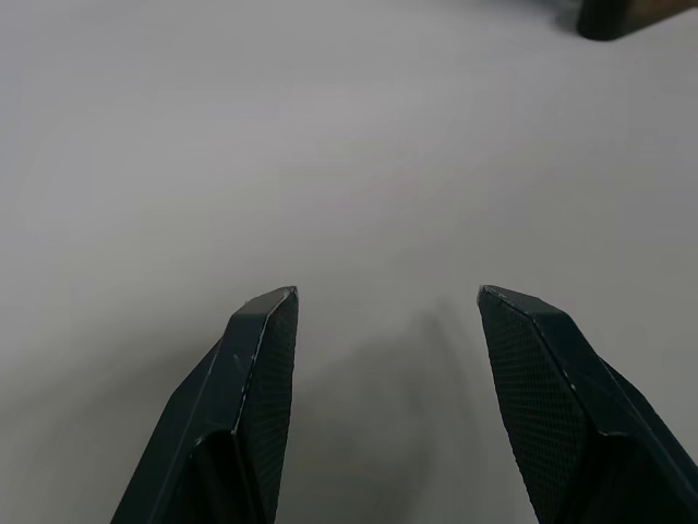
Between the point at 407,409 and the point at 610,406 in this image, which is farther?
the point at 407,409

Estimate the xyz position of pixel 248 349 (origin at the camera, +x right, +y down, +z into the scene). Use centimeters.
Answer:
(-1.6, 1.4, 7.0)

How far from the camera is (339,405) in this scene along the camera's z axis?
0.330ft

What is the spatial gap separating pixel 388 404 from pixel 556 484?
0.042 m

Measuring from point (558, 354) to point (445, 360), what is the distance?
0.041 m

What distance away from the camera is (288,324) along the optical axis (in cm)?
10.3

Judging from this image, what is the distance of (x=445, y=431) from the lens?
0.094m

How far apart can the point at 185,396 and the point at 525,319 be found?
0.059m

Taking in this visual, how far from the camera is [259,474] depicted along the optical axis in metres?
0.064

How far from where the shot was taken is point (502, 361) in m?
0.094

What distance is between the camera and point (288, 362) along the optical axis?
100mm

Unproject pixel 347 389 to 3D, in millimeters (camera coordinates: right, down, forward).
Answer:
(-1, 30, 103)

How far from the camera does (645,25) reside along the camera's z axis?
19.3 cm

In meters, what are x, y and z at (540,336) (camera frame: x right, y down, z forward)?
(0.032, 0.012, 0.071)

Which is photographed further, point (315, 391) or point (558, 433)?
point (315, 391)

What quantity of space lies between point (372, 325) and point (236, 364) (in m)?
0.052

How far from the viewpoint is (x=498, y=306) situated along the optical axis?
9.7 cm

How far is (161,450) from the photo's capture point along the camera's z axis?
0.058 meters

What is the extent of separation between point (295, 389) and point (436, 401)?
0.109 feet

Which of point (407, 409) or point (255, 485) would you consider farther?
point (407, 409)
